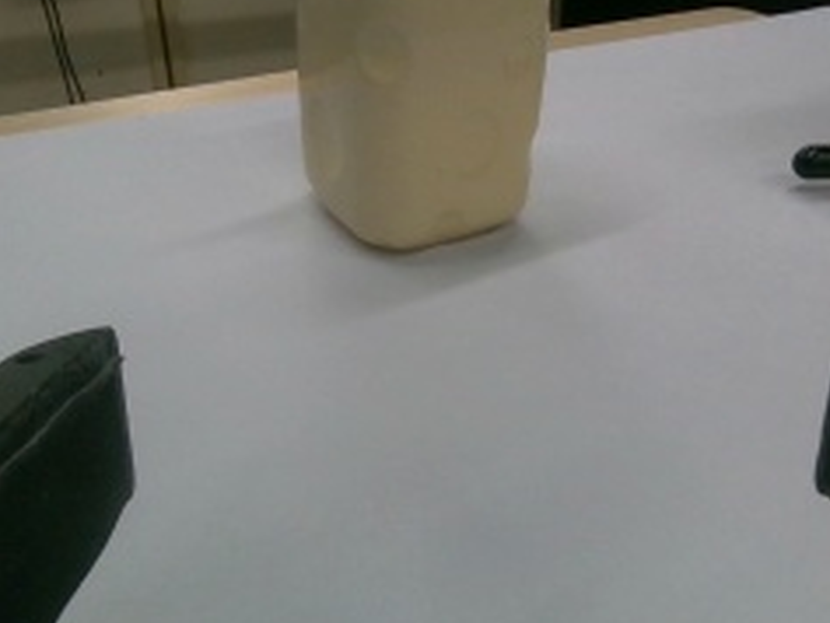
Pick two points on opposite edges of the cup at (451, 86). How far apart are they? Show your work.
Real size ≈ 9.5 cm
Endpoints: (299, 90), (540, 84)
Size in the image = √((540 - 299)² + (90 - 84)²) = 241 px
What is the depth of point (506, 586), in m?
0.186
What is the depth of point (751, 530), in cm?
20.1
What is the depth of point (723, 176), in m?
0.380
